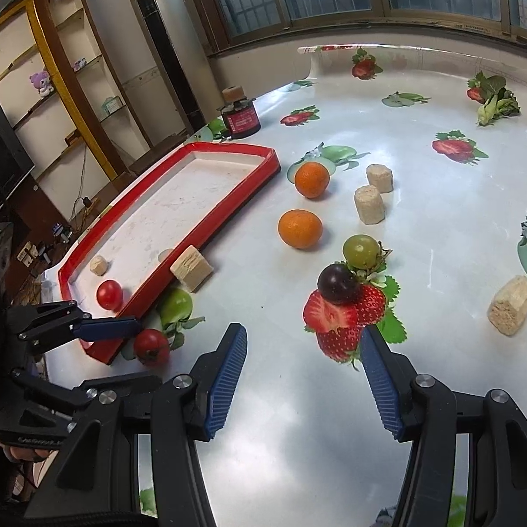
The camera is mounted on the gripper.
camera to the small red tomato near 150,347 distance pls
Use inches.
6.8 inches, roughly.
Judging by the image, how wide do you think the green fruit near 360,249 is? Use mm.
28 millimeters
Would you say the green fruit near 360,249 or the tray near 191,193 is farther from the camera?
The tray is the more distant one.
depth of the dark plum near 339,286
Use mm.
Estimated at 177 millimeters.
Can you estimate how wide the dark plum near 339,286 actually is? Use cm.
About 3.0 centimeters, judging by the image.
